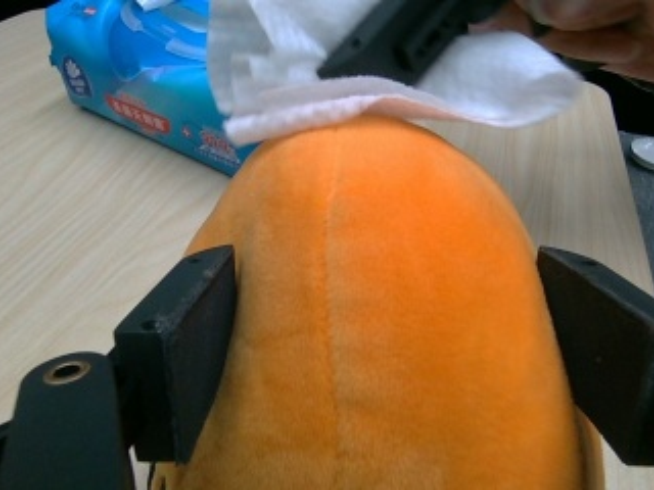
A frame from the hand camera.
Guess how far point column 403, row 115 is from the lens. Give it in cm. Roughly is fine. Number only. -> 12
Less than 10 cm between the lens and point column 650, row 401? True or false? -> true
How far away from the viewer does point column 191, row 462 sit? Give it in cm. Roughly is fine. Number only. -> 8
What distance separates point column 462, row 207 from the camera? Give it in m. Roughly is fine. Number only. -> 0.08
